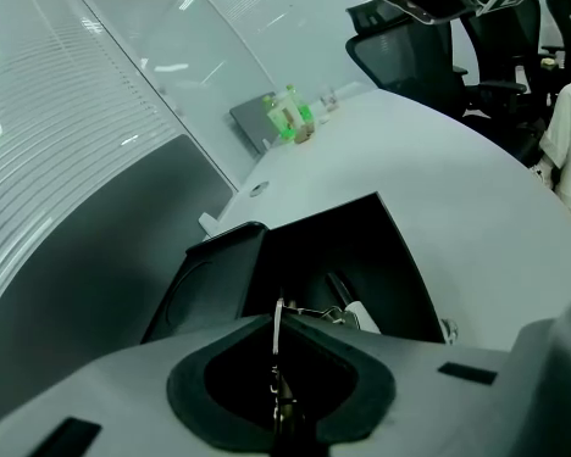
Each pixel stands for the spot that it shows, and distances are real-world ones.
point (161, 120) ↔ point (158, 255) distance ... 40 cm
point (199, 111) ↔ point (254, 68) distance ... 98 cm
point (395, 95) ↔ point (420, 209) distance ... 58 cm
farther from lens, point (267, 221) or point (420, 209) ... point (267, 221)
further back: point (395, 95) or point (158, 255) ... point (395, 95)
farther object (point (199, 111) | point (254, 68)) ... point (254, 68)
point (161, 120) depth value ... 41 cm
